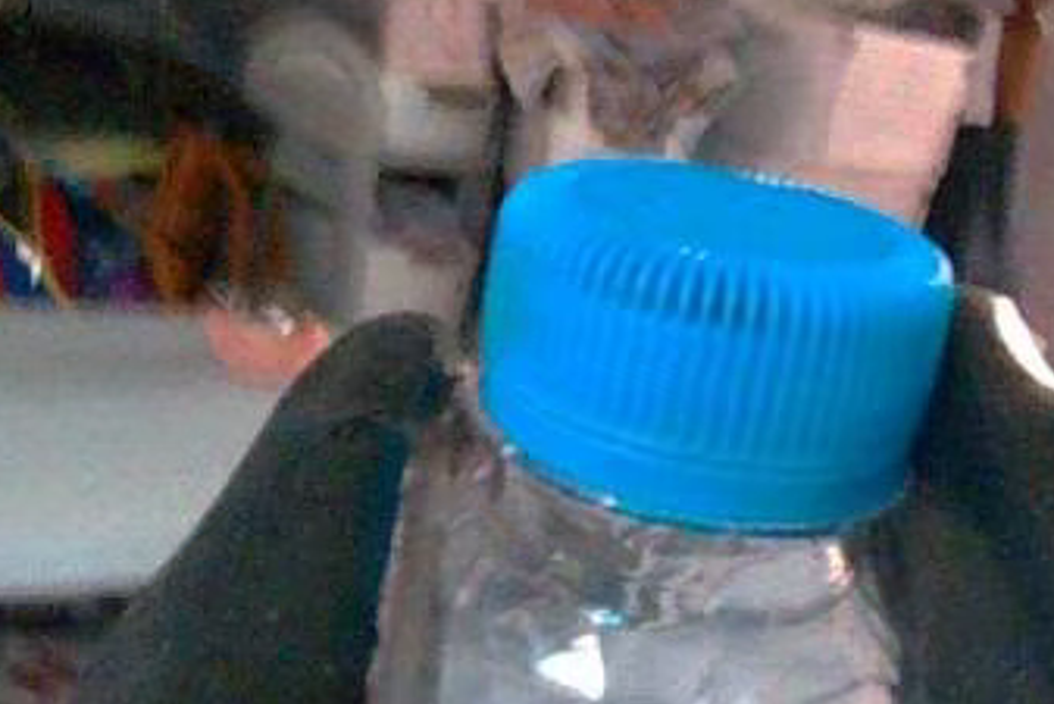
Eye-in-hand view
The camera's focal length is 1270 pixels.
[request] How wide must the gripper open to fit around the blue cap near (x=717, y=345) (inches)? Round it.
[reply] 1 inch
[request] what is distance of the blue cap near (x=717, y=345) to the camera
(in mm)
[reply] 72 millimetres
